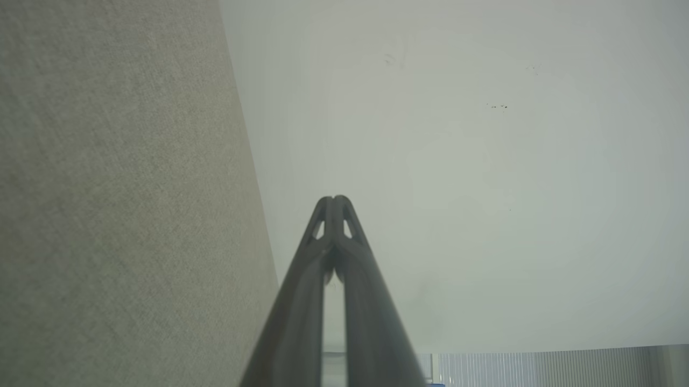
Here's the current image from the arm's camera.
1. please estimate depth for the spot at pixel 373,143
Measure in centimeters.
It's about 61.6 cm away.
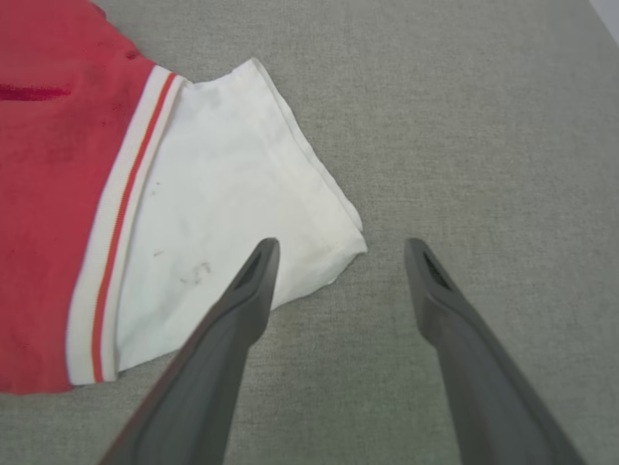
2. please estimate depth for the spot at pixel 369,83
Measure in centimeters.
It's about 19.7 cm away.
